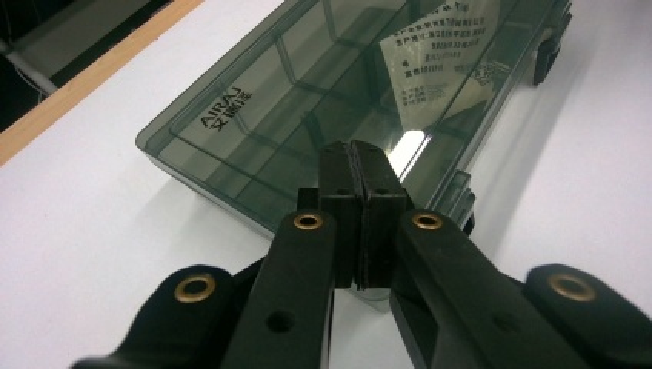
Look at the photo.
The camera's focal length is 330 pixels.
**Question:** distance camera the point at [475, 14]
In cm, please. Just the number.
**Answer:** 15.7

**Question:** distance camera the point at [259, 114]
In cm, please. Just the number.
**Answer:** 20.8

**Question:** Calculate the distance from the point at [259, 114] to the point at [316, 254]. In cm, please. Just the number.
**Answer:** 15.7

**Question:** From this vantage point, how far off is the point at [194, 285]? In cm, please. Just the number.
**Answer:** 6.2

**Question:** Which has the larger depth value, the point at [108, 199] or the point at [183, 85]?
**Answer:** point at [183, 85]

